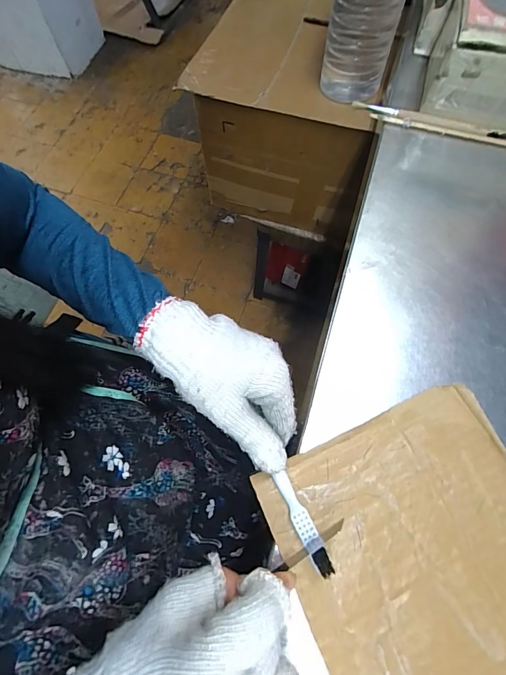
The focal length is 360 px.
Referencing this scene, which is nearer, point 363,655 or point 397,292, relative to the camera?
point 363,655

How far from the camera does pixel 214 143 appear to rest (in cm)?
64.1

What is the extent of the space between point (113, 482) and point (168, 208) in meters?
1.235

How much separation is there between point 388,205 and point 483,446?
23.6 centimetres

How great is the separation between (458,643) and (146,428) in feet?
0.855

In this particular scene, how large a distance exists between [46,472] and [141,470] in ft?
0.266

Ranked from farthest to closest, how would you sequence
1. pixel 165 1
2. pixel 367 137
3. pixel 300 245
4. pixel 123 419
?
pixel 165 1, pixel 300 245, pixel 367 137, pixel 123 419

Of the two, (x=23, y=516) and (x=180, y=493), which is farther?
(x=180, y=493)

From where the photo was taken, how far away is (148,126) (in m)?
1.489

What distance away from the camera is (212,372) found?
9.56 inches

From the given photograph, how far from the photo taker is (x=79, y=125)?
4.851 ft

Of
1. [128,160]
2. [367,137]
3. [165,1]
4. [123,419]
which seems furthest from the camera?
[165,1]

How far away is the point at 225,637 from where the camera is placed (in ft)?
0.620

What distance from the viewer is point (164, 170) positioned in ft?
4.621

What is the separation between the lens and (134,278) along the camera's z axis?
10.65 inches

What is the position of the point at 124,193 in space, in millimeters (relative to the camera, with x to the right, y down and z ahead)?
(-524, -590, 1357)

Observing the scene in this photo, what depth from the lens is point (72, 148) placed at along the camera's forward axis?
55.94 inches

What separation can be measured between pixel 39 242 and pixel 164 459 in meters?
0.220

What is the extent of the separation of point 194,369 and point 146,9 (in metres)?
2.339

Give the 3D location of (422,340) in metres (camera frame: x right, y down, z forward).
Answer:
(0.146, 0.000, 0.323)

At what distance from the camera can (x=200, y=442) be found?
38.8cm

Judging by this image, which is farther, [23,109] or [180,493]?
[23,109]

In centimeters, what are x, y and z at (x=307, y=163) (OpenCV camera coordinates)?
(9.6, -31.1, 60.7)
